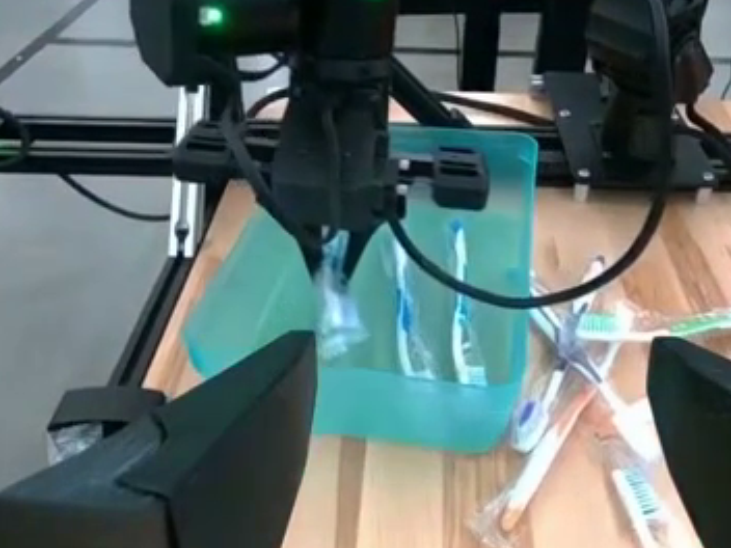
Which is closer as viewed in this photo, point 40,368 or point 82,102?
point 40,368

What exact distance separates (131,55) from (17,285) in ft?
4.408

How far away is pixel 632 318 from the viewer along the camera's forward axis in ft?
1.499

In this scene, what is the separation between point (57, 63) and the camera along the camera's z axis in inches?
108.11

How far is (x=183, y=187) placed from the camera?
0.527m

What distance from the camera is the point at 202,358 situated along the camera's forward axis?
39.0cm

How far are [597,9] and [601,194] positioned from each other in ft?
0.501

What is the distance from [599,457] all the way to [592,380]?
53mm

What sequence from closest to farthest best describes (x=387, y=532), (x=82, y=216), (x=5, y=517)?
(x=5, y=517)
(x=387, y=532)
(x=82, y=216)

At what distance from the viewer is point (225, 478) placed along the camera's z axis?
0.072 meters

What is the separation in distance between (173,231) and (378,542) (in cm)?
28.7

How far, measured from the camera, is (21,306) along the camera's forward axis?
5.709 ft

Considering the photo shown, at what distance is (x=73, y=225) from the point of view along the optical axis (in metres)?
1.987

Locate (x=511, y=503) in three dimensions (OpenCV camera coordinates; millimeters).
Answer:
(78, 121, 357)

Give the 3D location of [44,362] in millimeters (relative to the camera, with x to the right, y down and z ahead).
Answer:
(-722, 198, 1599)

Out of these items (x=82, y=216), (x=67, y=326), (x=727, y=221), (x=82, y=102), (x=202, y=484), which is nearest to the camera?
(x=202, y=484)

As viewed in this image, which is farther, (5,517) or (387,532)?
(387,532)

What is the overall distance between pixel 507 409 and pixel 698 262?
0.799 ft

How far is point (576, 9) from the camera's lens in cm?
85.4

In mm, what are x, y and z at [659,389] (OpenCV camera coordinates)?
(45, 18, 101)

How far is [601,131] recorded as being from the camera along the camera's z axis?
58.3cm

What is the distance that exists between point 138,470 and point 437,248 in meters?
0.453

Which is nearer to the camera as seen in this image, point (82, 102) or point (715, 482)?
point (715, 482)
